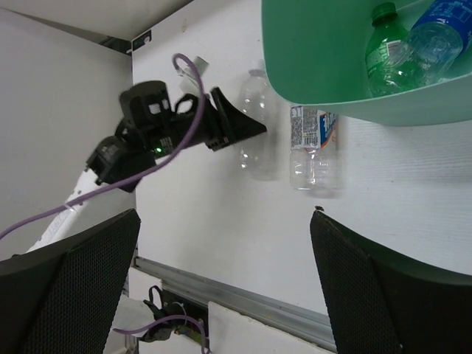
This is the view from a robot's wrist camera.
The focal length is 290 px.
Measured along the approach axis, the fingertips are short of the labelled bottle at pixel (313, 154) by 24.7 centimeters.
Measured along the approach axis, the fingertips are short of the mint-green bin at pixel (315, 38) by 24.7 centimeters.
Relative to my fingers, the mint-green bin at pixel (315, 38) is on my right.
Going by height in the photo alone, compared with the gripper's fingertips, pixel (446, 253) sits lower.
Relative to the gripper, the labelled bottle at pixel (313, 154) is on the right.
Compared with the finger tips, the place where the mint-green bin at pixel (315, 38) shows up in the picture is higher.
